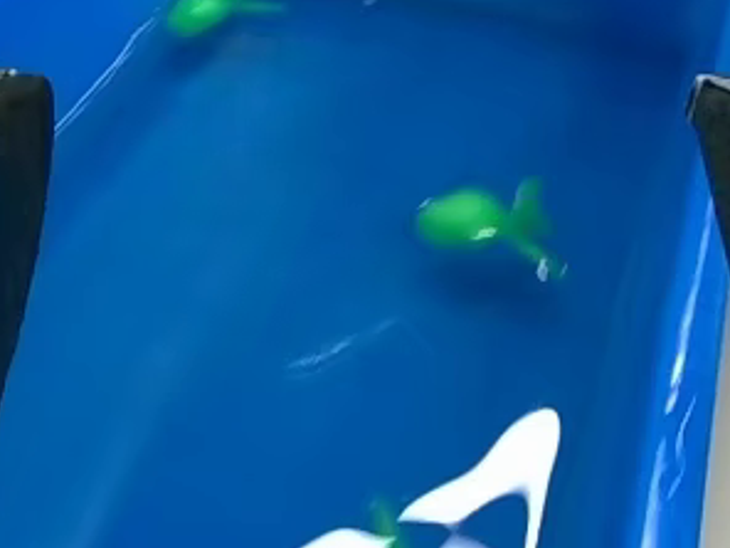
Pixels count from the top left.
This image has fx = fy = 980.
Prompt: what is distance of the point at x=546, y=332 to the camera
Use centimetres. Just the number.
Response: 25.1

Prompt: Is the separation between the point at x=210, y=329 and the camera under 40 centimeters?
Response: yes

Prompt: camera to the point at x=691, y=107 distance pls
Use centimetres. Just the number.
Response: 10.3

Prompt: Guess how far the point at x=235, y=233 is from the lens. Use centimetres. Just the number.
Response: 27.6

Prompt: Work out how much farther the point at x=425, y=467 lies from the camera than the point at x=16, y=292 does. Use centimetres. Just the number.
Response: 14.2

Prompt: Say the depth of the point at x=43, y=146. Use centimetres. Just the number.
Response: 9.0

